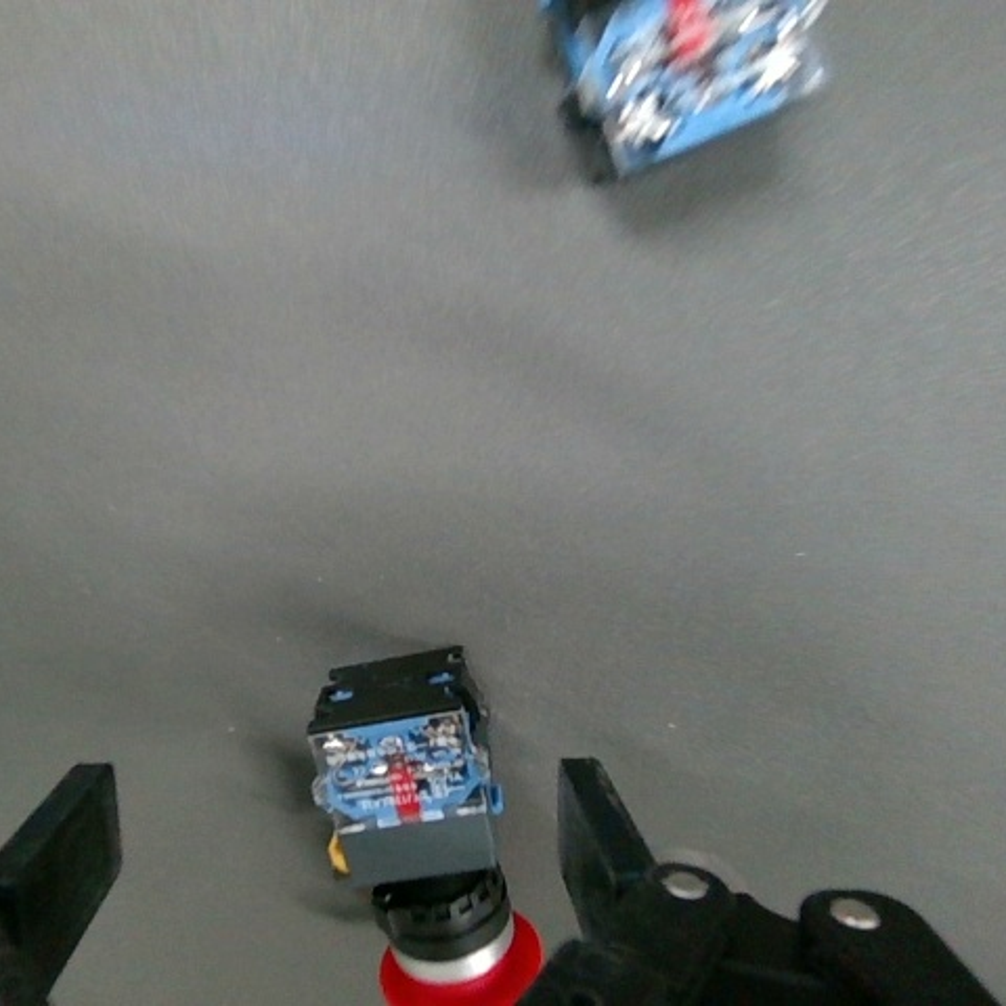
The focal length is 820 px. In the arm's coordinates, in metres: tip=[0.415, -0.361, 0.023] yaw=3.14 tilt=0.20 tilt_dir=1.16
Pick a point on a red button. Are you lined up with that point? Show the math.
Red button: pixel (411, 805)
Where the gripper would land: (341, 819)
Error right in the image ~ 0.015 m
Error up in the image ~ 0.008 m
Image right, in the arm's axes = (cos(yaw), sin(yaw)) = (cos(3.14), sin(3.14)) = (-1.000, 0.002)
Image up, in the arm's axes = (-sin(yaw), cos(yaw)) = (-0.002, -1.000)
Move = error right * image right + error up * image up = 0.015 * (-1.000, 0.002) + 0.008 * (-0.002, -1.000) = (-0.015, -0.008) m
Goal = tip + move = (0.415, -0.361) + (-0.015, -0.008) = (0.400, -0.369) m
Length of the move = sqrt((-0.015)**2 + (-0.008)**2) = 0.017 m
Lined up (within 0.02 m)? 0.017 < 0.02, so yes
